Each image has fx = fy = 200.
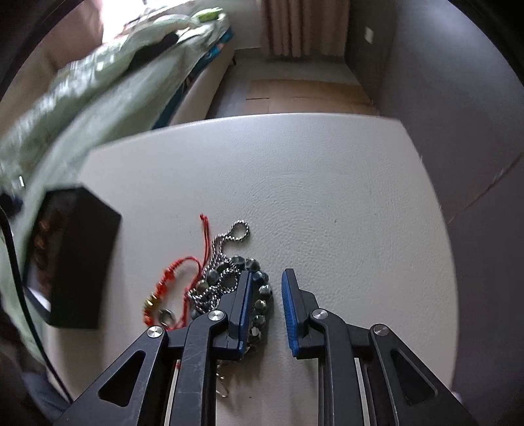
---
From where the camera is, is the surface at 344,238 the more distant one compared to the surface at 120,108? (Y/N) N
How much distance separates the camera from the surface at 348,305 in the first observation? 11.2 cm
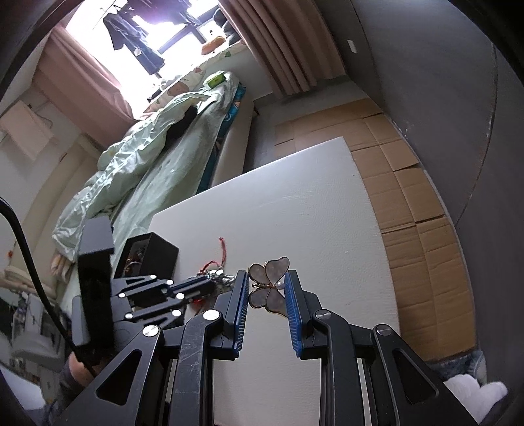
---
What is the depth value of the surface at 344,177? 22.0 cm
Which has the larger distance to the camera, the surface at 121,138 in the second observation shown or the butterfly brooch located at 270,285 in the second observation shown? the surface at 121,138 in the second observation shown
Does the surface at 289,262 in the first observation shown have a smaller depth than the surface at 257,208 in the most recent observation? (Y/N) Y
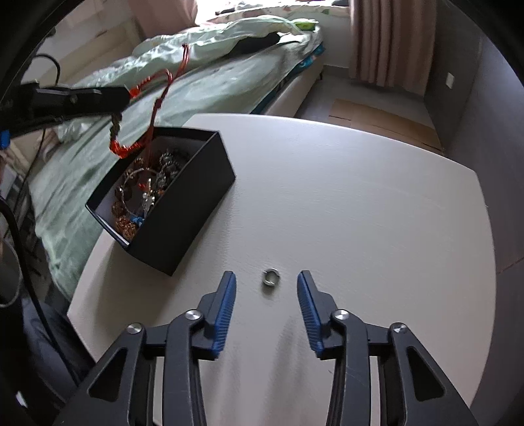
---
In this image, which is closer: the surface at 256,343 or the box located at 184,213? the surface at 256,343
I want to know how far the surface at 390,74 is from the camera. 88.6 cm
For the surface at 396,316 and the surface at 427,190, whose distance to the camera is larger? the surface at 427,190
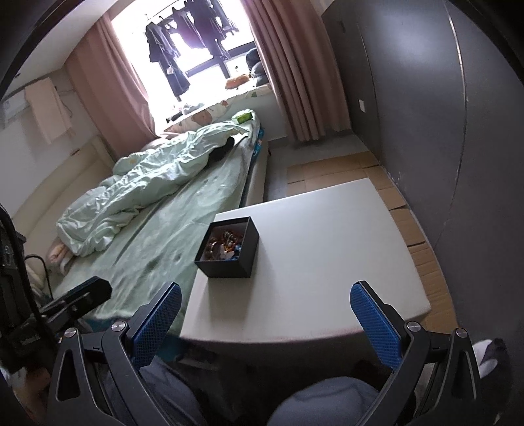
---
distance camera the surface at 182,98 230.2 cm
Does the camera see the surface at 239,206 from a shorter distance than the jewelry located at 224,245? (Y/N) N
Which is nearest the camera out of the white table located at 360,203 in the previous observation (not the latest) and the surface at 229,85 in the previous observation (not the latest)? the white table located at 360,203 in the previous observation (not the latest)
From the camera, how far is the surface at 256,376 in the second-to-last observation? 10.8 cm
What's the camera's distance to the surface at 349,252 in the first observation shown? 12.6 cm
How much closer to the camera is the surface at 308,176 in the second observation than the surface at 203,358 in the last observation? 16.0 cm
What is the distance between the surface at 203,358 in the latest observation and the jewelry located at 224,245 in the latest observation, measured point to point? 29.8 cm
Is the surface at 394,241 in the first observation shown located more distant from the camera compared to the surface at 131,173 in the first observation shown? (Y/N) N
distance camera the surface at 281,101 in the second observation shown 144.3 cm
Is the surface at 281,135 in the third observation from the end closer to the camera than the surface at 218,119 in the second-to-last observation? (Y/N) N
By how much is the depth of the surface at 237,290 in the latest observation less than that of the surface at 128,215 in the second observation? 18.7 cm
